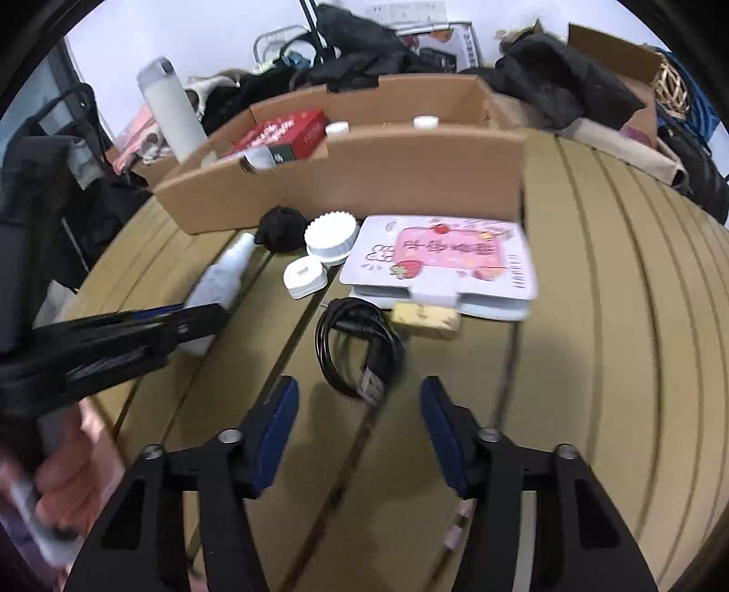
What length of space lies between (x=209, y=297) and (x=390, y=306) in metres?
0.118

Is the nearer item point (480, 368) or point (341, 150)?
point (480, 368)

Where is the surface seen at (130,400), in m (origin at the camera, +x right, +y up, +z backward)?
(-0.182, -0.074, -0.158)

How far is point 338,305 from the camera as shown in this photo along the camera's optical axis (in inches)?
5.57

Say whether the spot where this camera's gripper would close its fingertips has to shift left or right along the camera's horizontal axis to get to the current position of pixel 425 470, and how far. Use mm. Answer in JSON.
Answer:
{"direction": "right", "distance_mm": 29}

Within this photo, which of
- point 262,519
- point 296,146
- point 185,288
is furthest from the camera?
point 296,146

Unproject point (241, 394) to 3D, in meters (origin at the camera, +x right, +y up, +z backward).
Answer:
(-0.069, -0.050, -0.147)

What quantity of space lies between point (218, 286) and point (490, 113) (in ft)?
0.886

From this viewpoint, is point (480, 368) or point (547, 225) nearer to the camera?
point (480, 368)

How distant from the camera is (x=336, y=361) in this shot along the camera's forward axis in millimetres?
147

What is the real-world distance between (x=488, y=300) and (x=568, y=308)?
61 millimetres

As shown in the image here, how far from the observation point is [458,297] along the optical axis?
12.8 centimetres

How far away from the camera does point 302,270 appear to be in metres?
0.173

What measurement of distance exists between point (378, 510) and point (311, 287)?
130 millimetres

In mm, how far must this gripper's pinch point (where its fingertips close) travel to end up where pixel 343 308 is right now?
39

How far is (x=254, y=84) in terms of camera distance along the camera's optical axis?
47.7cm

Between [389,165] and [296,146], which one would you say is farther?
[296,146]

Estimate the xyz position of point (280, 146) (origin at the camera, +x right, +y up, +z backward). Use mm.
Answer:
(-82, 167, -247)

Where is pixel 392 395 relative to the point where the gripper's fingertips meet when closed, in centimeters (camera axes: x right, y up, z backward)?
(1.4, -0.6, -0.2)

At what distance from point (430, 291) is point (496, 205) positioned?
87 millimetres

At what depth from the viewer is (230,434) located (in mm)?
73

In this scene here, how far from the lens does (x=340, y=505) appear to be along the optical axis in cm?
10.6

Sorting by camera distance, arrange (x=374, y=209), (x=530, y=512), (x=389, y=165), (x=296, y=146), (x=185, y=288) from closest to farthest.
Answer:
(x=530, y=512)
(x=389, y=165)
(x=374, y=209)
(x=185, y=288)
(x=296, y=146)

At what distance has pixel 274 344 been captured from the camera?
161 millimetres

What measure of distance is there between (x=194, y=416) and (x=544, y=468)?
0.180 m

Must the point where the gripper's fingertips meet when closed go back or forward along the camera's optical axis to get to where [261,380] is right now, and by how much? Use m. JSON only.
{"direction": "forward", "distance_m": 0.020}

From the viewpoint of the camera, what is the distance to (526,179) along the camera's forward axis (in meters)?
0.204
